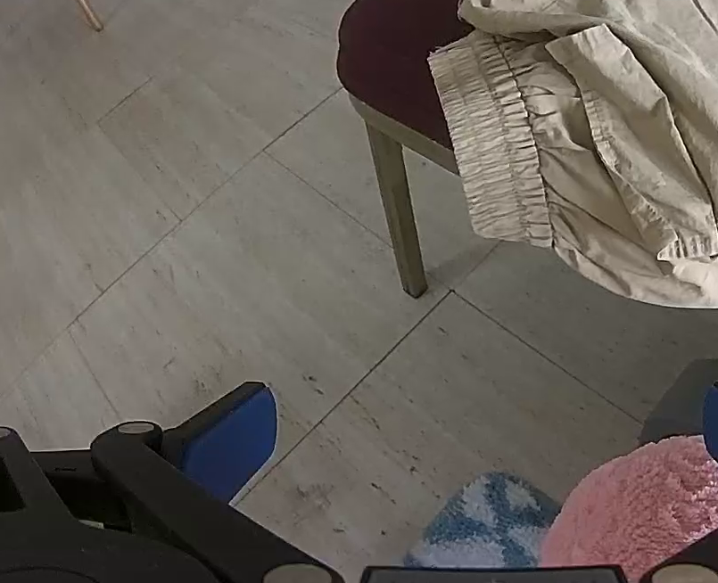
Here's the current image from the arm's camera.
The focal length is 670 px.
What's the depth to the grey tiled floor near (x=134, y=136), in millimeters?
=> roughly 1191 mm
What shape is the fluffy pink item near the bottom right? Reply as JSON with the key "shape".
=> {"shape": "rounded"}
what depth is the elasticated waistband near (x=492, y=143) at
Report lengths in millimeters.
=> roughly 331 mm
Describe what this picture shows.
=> A beige garment with a gathered band hangs over a dark red chair on a pale floor, with a black and blue gripper and fuzzy pink and blue-and-white items at the bottom.
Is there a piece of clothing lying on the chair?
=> Yes, a garment is draped over the chair seat.
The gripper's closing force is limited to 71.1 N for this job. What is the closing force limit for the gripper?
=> 71.1 N
